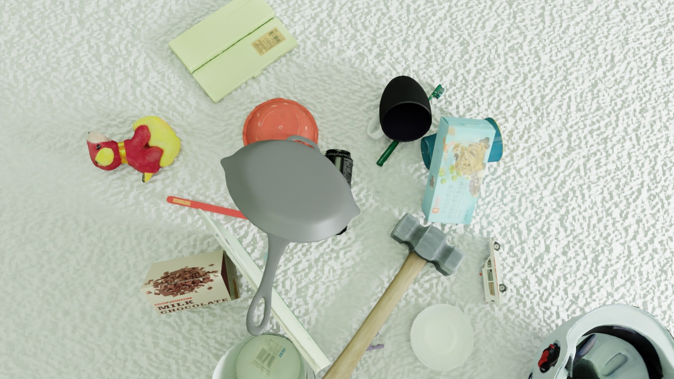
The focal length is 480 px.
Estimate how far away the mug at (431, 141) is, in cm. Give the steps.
Edge pixels: (420, 147), (502, 138)
True span ≈ 14.0 cm
Apparent span = √((502 - 420)² + (147 - 138)²) = 82 px
Depth = focal length × true span / apparent span = 480 × 14.0 / 82 = 82.0 cm
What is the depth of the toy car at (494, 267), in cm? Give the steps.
Edge pixels: (490, 238), (500, 305)
True span ≈ 11.3 cm
Apparent span = √((500 - 490)² + (305 - 238)²) = 68 px
Depth = focal length × true span / apparent span = 480 × 11.3 / 68 = 79.8 cm
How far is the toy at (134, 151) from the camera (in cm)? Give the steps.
Edge pixels: (87, 148), (180, 148)
True span ≈ 14.9 cm
Apparent span = 180 - 87 = 93 px
Depth = focal length × true span / apparent span = 480 × 14.9 / 93 = 76.9 cm
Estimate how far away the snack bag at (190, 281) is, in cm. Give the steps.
Edge pixels: (140, 291), (237, 272)
True span ≈ 13.8 cm
Apparent span = √((237 - 140)² + (291 - 272)²) = 99 px
Depth = focal length × true span / apparent span = 480 × 13.8 / 99 = 66.9 cm
